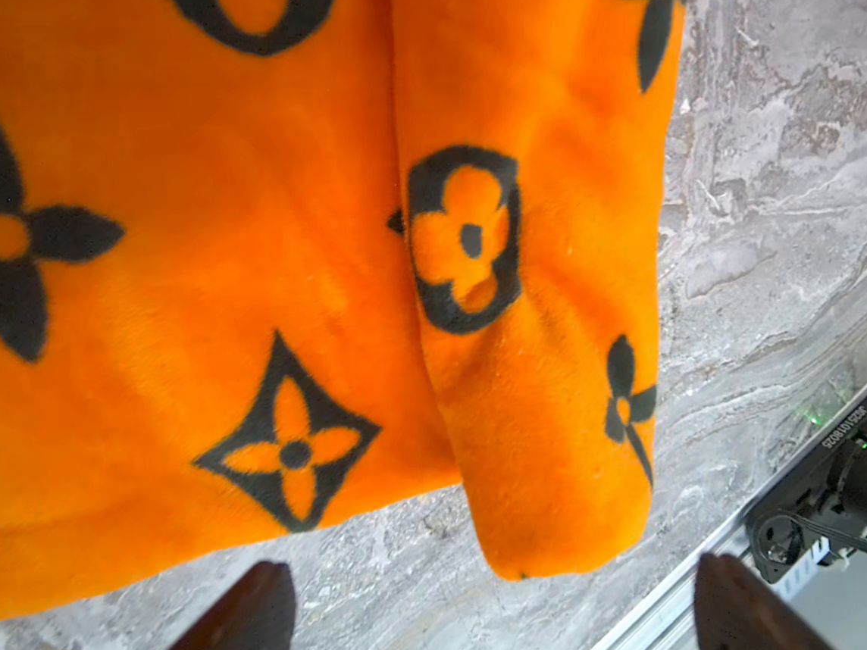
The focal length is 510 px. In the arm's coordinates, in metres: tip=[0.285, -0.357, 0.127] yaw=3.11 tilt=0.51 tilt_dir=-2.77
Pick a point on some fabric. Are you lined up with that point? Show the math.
Fabric: pixel (226, 100)
Going straight down, the gripper lands at: (375, 361)
Offset right in the picture ≈ -0.035 m
Offset up in the picture ≈ 0.081 m
Picture right, in the arm's axes = (cos(yaw), sin(yaw)) = (cos(3.11), sin(3.11)) = (-1.000, 0.032)
Picture up, in the arm's axes = (-sin(yaw), cos(yaw)) = (-0.032, -1.000)
Move = offset right × picture right + offset up × picture up = -0.035 × (-1.000, 0.032) + 0.081 × (-0.032, -1.000) = (0.032, -0.082) m
New position = tip + move = (0.285, -0.357) + (0.032, -0.082) = (0.317, -0.439) m
Distance to move = √(0.032² + (-0.082)²) = 0.088 m
Lined up (within 0.02 m)? 0.088 ≥ 0.02, so no
